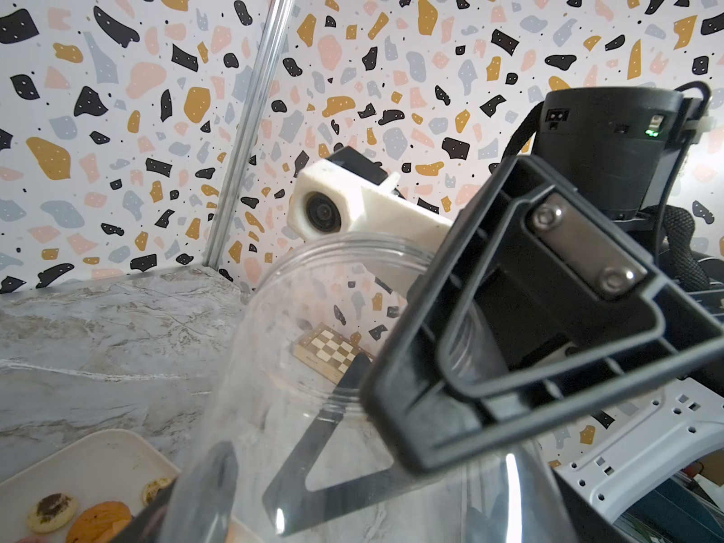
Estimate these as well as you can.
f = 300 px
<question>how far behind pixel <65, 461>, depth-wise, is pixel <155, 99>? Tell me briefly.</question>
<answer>About 242 mm further away.</answer>
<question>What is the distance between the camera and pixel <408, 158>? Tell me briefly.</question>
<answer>Close to 645 mm.</answer>
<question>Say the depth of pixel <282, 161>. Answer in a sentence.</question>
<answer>The depth is 726 mm.</answer>
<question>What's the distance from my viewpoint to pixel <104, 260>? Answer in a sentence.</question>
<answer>Pixel <104, 260> sits about 582 mm away.</answer>
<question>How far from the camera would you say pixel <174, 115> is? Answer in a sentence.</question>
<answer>The depth is 580 mm.</answer>
